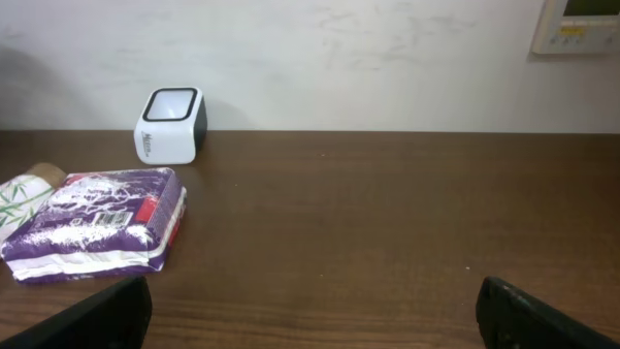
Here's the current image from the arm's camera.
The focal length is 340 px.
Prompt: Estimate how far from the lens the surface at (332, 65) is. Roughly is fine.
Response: Its depth is about 57 centimeters.

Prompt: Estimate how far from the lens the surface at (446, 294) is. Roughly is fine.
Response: Its depth is about 30 centimeters.

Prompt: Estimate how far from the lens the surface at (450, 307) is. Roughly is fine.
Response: Its depth is about 29 centimeters.

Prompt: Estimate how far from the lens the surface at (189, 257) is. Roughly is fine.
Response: Its depth is about 35 centimeters.

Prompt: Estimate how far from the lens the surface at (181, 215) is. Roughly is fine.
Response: Its depth is about 39 centimeters.

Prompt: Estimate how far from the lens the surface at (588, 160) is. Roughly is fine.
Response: Its depth is about 52 centimeters.

